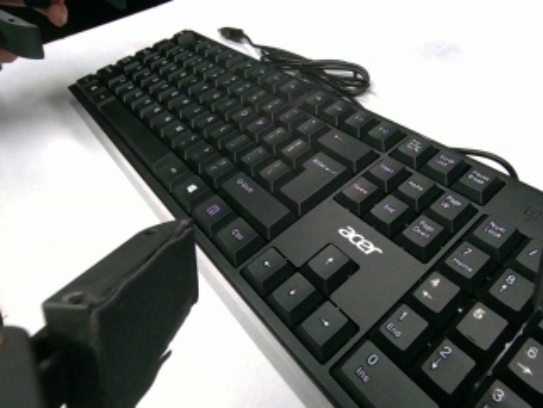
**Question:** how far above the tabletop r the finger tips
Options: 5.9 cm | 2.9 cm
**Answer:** 5.9 cm

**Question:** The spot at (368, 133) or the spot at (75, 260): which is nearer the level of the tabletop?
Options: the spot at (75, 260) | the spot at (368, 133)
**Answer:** the spot at (75, 260)

